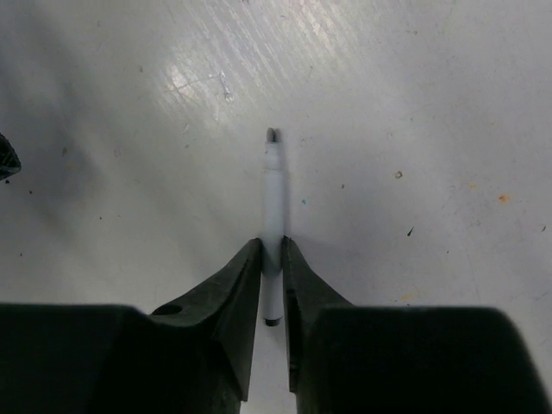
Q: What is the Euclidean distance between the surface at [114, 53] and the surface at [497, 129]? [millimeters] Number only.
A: 152
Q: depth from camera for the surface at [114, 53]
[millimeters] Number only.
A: 133
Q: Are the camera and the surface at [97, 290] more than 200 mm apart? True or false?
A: false
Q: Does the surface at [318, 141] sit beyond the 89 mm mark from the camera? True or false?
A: true
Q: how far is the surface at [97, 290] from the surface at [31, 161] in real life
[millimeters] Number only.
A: 67
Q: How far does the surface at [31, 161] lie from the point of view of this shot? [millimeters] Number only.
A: 150
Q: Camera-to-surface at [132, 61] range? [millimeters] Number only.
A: 133
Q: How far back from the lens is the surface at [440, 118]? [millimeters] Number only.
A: 129
